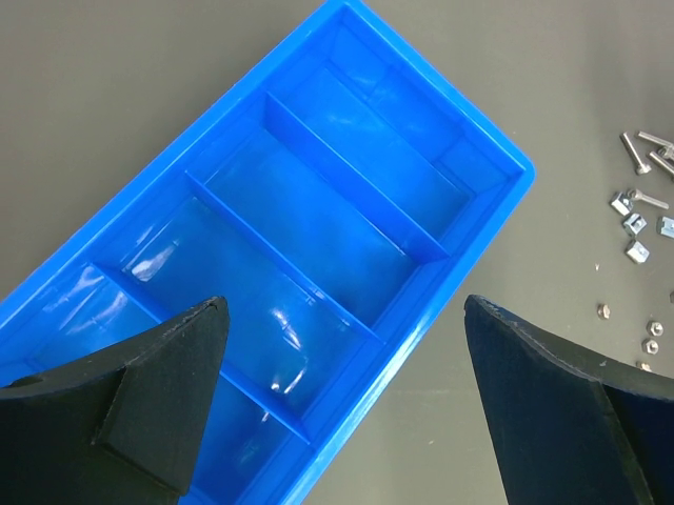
[request] Which way does the silver screw located at (642, 167) travel if it's shoved outward, away from the photo's middle, left or right?
A: right
B: left
[reply] A: right
[request] Hit the silver screw located at (642, 167) from its right side, as seen in the image: would it move toward the picture's middle?
A: no
B: yes
[reply] B: yes
